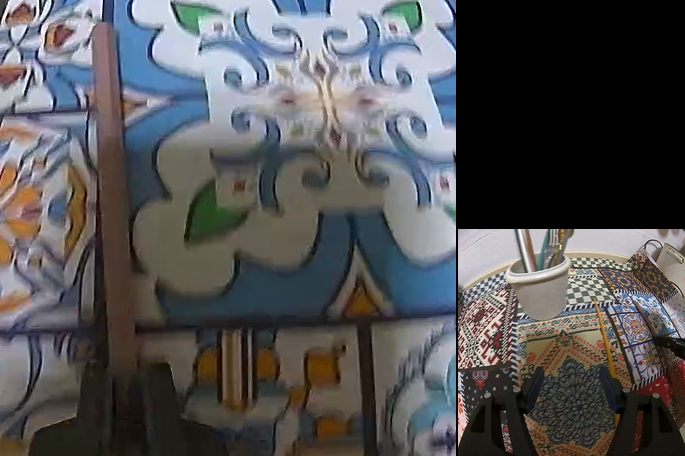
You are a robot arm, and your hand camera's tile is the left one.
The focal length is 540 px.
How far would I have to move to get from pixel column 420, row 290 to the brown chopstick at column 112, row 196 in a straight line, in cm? I get 8.6 centimeters.
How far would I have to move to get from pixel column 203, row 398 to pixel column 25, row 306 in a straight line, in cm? I get 5.2 centimeters.
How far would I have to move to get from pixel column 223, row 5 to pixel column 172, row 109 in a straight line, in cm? I get 4.7 centimeters.
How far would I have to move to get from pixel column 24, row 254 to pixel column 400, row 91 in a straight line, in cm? I get 12.3 centimeters.
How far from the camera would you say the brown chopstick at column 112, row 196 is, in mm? The camera is 142 millimeters from the brown chopstick at column 112, row 196.
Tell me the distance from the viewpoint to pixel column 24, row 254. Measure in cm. Approximately 13.7 centimeters.
